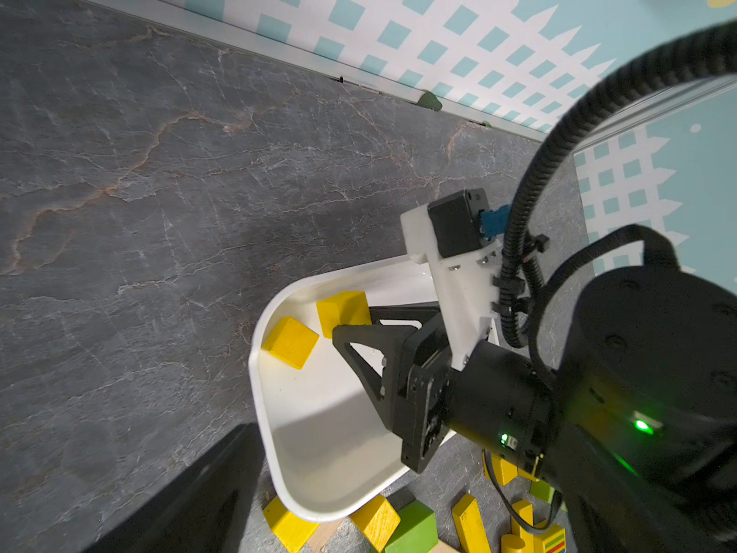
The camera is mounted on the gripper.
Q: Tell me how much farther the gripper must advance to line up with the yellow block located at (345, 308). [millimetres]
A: About 142 millimetres along the axis.
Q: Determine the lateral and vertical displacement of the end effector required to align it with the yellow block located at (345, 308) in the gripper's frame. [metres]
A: The gripper should go 0.048 metres to the left and 0.048 metres down.
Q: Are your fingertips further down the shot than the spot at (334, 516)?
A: No.
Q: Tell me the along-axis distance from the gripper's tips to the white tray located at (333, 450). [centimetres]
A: About 11.9 centimetres.
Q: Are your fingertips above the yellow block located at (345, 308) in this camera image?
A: No.
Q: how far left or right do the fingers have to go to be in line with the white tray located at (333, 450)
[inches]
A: Close to 2.6 inches to the left.
